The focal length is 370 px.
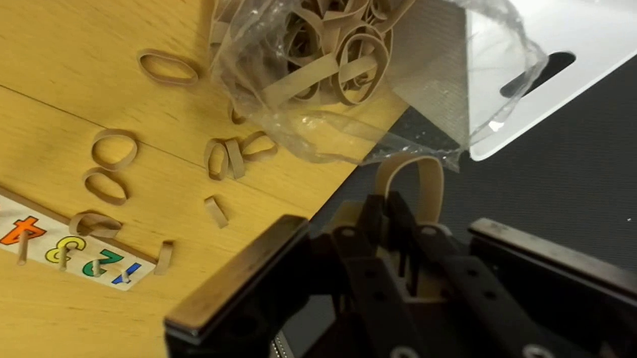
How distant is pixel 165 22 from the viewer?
320 millimetres

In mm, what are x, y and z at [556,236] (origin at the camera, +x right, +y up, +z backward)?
(277, -67, -431)

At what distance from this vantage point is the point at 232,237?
20.44 inches

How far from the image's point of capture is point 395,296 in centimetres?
8.6

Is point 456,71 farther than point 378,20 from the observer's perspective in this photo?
Yes

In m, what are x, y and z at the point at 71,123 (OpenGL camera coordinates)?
(-0.222, 0.050, -0.333)

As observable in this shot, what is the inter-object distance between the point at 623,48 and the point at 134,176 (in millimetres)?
557

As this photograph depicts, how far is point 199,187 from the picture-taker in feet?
1.447

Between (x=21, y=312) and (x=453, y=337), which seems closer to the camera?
(x=453, y=337)

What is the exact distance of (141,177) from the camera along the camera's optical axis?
15.67 inches

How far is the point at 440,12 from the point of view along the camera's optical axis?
0.264 m

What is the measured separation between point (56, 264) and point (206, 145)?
0.673 feet

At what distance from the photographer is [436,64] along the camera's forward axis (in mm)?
321

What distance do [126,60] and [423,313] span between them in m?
0.332

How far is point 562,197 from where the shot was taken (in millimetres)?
433

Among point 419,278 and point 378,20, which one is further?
point 378,20

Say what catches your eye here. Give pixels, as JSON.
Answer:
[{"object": "tan band", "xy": [433, 186]}]

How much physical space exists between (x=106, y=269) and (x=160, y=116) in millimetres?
207
